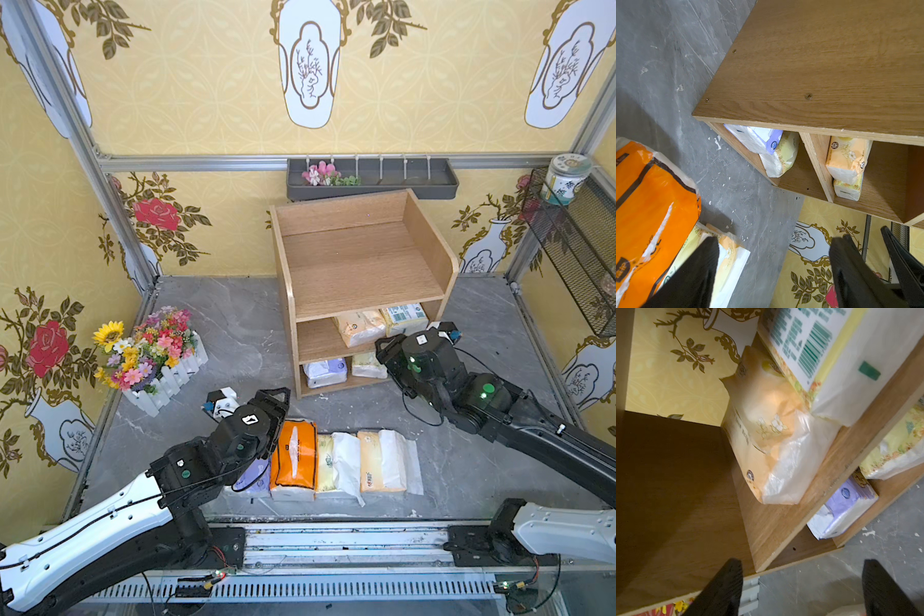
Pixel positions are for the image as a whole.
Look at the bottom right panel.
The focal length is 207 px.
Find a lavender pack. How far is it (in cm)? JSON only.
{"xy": [844, 509], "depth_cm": 28.1}
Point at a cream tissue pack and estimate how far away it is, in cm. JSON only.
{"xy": [768, 433], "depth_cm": 16.2}
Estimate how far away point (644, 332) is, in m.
0.43
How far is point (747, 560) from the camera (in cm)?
25.5
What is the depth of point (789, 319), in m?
0.15
